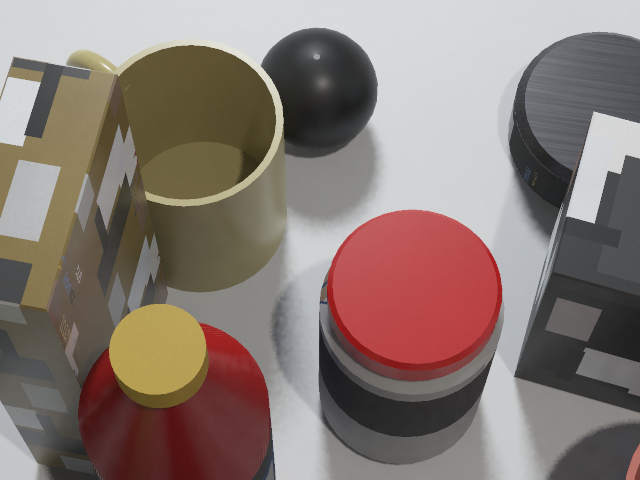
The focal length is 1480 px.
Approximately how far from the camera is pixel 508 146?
0.709 meters

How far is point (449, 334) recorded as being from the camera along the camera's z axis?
1.781ft

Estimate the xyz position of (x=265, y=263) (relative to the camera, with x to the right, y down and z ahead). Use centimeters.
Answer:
(-2.5, 1.1, 68.1)

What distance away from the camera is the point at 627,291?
1.812ft

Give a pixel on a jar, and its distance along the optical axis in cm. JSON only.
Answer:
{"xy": [407, 334], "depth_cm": 54.3}

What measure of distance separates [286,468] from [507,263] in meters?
0.140

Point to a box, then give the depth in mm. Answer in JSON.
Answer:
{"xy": [66, 245], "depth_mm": 475}

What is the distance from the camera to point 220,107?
673 millimetres

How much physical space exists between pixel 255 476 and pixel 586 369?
0.565ft

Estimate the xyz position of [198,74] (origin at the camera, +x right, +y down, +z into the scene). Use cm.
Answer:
(-5.3, -7.2, 64.9)

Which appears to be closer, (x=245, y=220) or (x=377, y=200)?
(x=245, y=220)

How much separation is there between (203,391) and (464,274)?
0.124m

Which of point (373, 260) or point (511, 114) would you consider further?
point (511, 114)

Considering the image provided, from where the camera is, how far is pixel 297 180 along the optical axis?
2.299 ft

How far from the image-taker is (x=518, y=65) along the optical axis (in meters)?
0.728

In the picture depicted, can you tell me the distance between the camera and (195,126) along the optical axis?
2.267 ft

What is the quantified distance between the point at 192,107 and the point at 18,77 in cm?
17.9

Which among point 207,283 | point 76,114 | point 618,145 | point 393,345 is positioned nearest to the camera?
point 76,114

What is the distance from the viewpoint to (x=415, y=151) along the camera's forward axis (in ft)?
2.321
